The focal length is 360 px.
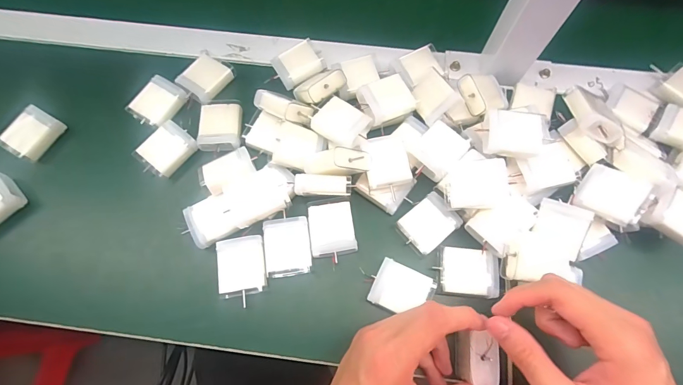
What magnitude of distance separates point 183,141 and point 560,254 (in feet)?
1.191

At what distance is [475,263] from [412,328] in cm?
10.5

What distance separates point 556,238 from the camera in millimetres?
306

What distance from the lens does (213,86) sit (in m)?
0.381

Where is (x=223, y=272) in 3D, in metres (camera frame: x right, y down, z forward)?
(-0.105, 0.071, 0.319)

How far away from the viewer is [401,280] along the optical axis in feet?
1.015

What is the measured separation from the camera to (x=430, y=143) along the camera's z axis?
33.5 cm

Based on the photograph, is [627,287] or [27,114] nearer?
[627,287]

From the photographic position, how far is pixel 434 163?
32.9 centimetres

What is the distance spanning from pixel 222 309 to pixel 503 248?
0.821ft

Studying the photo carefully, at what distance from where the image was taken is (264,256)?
0.324 meters

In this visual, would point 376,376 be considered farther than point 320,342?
No

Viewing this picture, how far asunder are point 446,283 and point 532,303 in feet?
0.274

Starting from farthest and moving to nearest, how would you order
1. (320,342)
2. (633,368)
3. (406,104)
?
(406,104) → (320,342) → (633,368)

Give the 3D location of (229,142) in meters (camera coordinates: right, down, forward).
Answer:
(-0.113, -0.050, 0.363)

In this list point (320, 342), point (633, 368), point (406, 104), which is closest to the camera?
point (633, 368)

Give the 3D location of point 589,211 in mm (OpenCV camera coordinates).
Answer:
(213, 17, 303)

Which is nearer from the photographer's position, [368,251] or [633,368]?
[633,368]

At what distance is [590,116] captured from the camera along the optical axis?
1.051 feet

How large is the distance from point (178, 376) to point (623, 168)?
599 mm

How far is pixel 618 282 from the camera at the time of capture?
0.331 m

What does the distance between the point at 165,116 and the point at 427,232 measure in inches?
11.42

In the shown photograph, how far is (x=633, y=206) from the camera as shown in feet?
0.989
